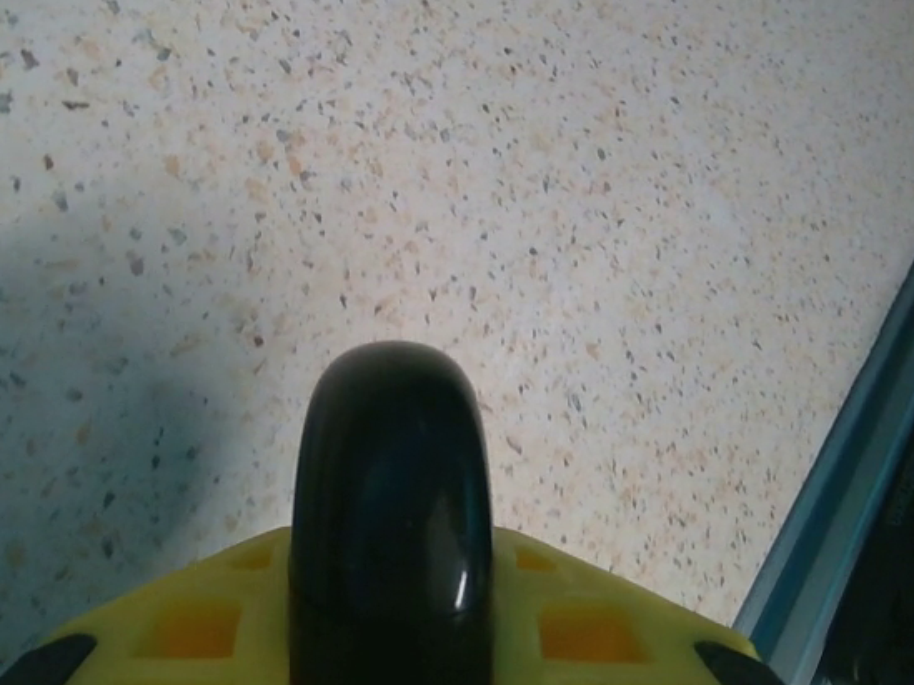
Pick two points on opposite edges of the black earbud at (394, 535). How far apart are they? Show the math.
Real size ≈ 1.9 cm
Edge pixels: (292, 535), (490, 535)
Size in pixels = 490 - 292 = 198 px
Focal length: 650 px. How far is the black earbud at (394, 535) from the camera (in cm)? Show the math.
Depth = focal length · real size / size in pixels = 650 · 1.9 / 198 = 6.2 cm
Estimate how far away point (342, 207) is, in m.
0.145
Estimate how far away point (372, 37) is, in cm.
15.4
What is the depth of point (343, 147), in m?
0.147
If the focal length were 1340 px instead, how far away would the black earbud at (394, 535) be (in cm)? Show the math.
Depth = focal length · real size / size in pixels = 1340 · 1.9 / 198 = 12.9 cm
